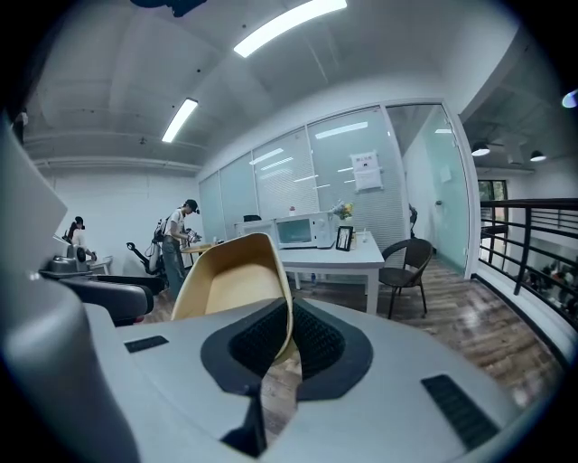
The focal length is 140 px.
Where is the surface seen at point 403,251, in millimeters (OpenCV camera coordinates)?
(1351, 249, 1347)

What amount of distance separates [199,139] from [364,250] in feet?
13.29

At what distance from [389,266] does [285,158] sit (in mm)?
2102

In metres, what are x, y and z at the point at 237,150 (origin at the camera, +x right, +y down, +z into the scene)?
(-1.078, -1.640, 2.450)

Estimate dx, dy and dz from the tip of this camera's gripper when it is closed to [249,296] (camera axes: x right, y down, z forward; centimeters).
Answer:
(-4.0, 2.4, 4.2)

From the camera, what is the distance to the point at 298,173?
1914 mm

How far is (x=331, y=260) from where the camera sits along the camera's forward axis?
2.182 ft

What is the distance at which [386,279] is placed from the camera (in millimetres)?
965

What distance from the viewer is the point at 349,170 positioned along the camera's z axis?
1577 millimetres

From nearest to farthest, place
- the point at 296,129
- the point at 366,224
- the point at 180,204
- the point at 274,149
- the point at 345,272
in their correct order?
1. the point at 345,272
2. the point at 366,224
3. the point at 296,129
4. the point at 274,149
5. the point at 180,204

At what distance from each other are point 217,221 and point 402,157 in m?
3.63

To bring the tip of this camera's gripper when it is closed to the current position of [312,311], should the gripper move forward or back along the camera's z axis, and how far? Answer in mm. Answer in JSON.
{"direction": "back", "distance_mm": 23}

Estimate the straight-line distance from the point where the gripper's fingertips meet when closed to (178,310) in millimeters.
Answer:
116

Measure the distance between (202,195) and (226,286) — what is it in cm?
394.6

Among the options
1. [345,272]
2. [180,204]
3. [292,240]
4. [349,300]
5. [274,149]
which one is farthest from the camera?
[180,204]

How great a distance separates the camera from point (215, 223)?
305.8 centimetres

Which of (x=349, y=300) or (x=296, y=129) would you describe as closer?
(x=349, y=300)

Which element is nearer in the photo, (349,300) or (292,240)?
(292,240)

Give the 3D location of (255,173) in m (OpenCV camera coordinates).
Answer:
(-0.624, -1.036, 2.299)

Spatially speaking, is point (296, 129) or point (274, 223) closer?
point (274, 223)

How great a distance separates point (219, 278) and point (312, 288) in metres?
1.83

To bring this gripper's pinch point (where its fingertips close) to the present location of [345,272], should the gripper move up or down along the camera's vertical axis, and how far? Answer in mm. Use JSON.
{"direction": "down", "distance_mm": 148}

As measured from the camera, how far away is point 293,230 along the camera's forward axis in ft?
3.42

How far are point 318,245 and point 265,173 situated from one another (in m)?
1.77

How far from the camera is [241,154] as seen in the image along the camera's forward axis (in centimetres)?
238.7

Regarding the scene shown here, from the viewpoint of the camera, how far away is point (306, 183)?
187.6cm

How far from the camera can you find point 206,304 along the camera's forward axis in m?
0.14
